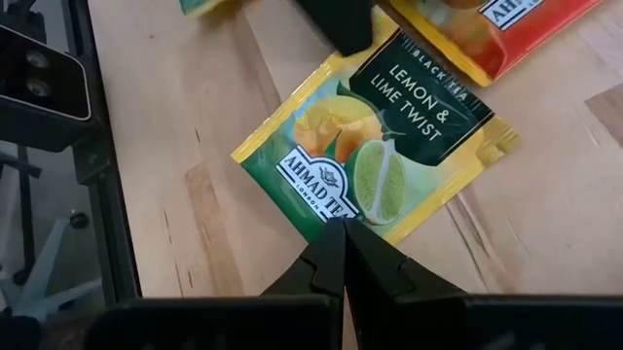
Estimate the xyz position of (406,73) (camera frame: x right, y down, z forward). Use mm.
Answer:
(32, -37, 113)

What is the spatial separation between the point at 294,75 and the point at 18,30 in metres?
0.151

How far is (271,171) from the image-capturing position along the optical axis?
0.401 feet

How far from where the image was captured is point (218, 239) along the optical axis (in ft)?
0.433

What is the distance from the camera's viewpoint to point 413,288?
0.198ft

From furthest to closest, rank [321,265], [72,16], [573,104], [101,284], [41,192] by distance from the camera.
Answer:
[72,16], [41,192], [101,284], [573,104], [321,265]

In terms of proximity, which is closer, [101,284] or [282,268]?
[282,268]

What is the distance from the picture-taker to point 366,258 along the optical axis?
75 millimetres

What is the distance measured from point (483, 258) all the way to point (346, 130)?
0.201 ft

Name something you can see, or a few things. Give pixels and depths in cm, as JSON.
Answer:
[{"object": "red packet", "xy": [496, 24], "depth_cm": 10.4}]

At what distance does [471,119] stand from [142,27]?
0.181m

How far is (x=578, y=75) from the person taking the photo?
0.098 metres

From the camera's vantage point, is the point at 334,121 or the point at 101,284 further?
the point at 101,284

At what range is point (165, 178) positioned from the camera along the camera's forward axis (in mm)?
149

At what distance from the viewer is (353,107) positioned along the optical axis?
117 millimetres

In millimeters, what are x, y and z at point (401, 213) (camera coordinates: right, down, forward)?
(29, 13, 107)

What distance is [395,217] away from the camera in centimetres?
10.7

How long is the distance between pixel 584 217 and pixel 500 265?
1.06 inches
